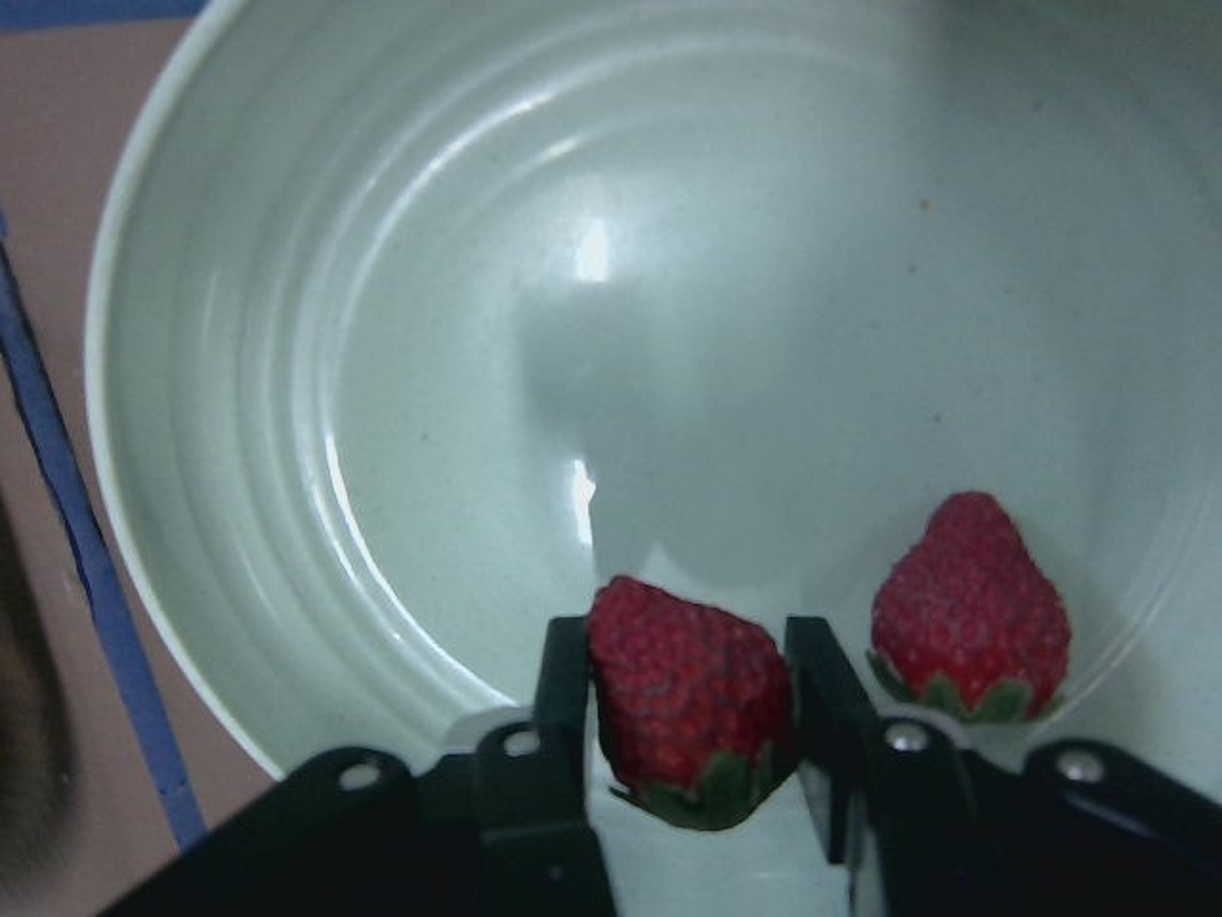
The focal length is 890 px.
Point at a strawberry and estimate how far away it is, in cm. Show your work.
Pixel: (692, 694)
Edges: (687, 601), (699, 829)
Span in the image = √((699 - 687)² + (829 - 601)²) = 228 px
Actual span ≈ 3.3 cm
Distance from the camera = focal length · actual span / span in the image = 890 · 3.3 / 228 = 12.9 cm
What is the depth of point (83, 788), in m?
0.220
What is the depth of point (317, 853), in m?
0.093
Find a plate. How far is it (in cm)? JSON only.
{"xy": [707, 363], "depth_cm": 14.6}
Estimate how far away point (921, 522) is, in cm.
15.3
